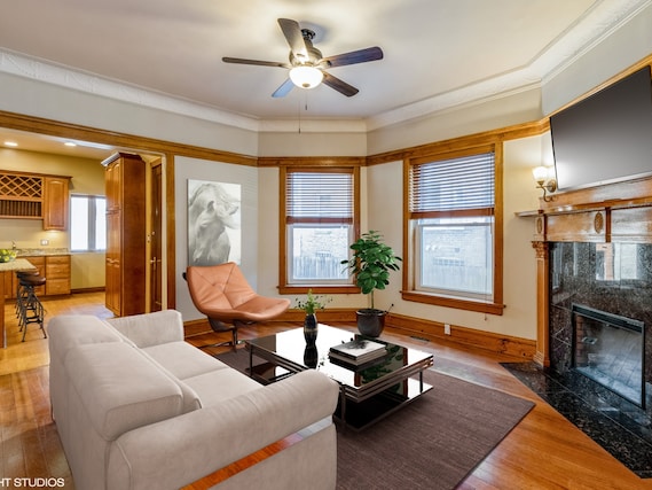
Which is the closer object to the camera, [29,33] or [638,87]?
[638,87]

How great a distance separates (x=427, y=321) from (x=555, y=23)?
3.27 meters

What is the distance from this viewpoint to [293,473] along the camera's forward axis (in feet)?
4.84

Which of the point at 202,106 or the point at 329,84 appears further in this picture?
the point at 202,106

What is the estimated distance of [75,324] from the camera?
6.97 feet

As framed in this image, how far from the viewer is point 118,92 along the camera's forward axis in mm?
4052

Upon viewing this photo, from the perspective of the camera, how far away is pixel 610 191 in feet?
8.49

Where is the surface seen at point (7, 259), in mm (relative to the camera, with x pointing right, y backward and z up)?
(-3865, -4475, -181)

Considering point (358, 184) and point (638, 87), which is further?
point (358, 184)

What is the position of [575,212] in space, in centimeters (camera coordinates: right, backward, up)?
(212, -293, 27)

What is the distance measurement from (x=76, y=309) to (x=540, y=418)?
684 cm

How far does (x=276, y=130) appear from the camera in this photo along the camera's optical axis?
5167 millimetres

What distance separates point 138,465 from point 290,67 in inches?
104

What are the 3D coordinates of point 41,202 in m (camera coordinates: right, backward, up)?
(-5.54, -7.17, 0.83)

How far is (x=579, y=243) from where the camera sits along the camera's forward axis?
299 cm

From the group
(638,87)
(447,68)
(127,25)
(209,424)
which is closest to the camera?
(209,424)

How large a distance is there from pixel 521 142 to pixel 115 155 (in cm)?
545

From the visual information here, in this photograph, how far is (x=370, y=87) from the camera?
4.01m

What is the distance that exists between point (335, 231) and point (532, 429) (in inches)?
136

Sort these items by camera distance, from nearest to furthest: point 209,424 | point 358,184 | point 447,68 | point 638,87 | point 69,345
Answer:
point 209,424 < point 69,345 < point 638,87 < point 447,68 < point 358,184

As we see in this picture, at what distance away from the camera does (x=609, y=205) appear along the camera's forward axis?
2.55 meters

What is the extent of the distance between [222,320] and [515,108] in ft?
12.7

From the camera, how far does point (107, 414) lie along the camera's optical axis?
1.15m
